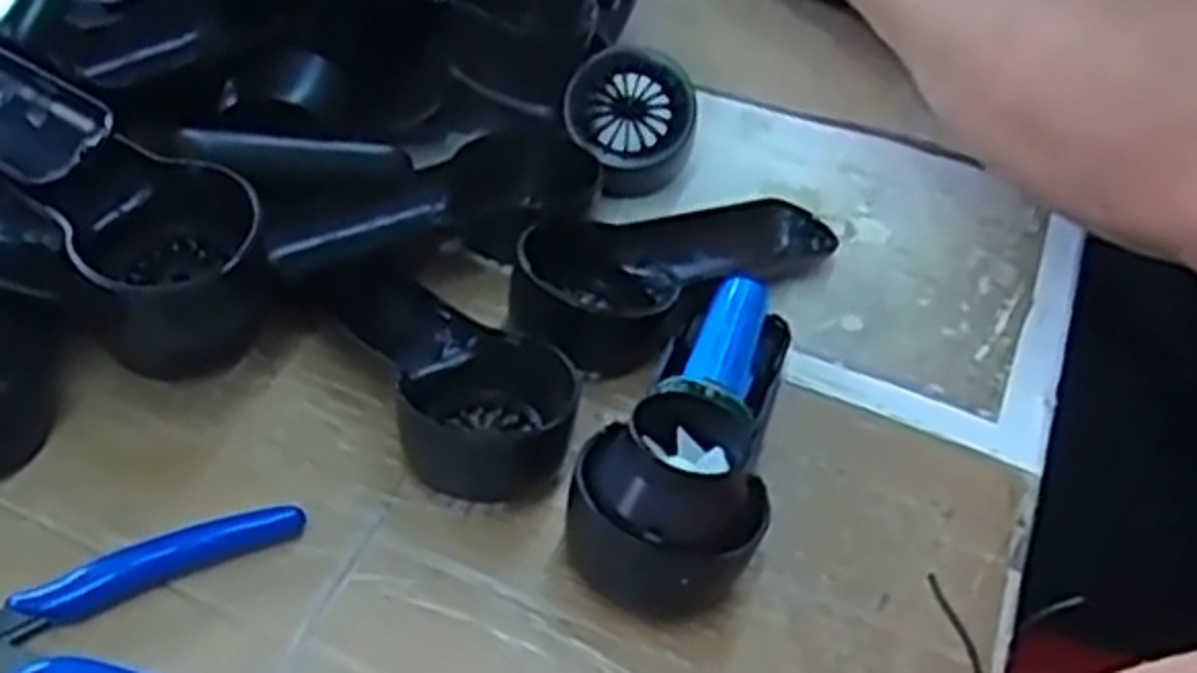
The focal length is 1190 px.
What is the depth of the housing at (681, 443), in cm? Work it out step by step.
Edges: (767, 292), (584, 581)
True size: about 11.7 cm
Apparent size = sqrt((767 - 584)^2 + (581 - 292)^2) = 342 px
Distance from the camera = focal length * true size / apparent size = 1190 * 11.7 / 342 = 40.7 cm
